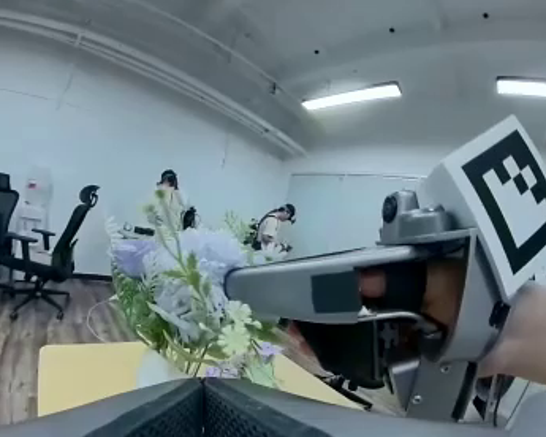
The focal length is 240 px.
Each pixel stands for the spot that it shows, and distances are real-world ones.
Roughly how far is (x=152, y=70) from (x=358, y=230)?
4.01 meters

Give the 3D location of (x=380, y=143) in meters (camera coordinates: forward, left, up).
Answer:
(4.403, -1.953, 1.359)

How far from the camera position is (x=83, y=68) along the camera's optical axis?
2431mm

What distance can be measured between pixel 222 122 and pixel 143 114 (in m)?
1.50

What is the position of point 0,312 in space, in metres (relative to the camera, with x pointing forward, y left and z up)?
(1.090, 2.295, -0.739)

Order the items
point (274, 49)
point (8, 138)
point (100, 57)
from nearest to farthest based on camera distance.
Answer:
1. point (8, 138)
2. point (100, 57)
3. point (274, 49)

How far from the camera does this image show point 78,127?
8.085 ft

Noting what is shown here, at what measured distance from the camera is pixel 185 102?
371.6 centimetres

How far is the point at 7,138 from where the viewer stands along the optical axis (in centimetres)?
175.8

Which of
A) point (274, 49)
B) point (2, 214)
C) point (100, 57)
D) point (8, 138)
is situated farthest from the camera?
point (274, 49)

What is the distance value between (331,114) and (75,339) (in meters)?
5.57

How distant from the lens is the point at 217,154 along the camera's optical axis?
4.24m

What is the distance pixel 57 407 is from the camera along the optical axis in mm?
212

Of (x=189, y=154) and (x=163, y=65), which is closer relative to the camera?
(x=163, y=65)

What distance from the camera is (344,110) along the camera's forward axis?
192.12 inches

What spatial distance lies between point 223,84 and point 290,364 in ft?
14.17

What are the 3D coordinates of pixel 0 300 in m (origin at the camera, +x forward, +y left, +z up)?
(1.232, 2.528, -0.687)

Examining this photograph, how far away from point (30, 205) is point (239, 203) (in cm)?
349.4

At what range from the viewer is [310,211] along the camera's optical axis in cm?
491.6

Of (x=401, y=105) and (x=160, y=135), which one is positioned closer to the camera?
(x=160, y=135)

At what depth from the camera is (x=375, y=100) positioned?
452.1 centimetres

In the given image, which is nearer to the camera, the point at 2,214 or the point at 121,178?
the point at 2,214

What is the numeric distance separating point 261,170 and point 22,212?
427.3cm
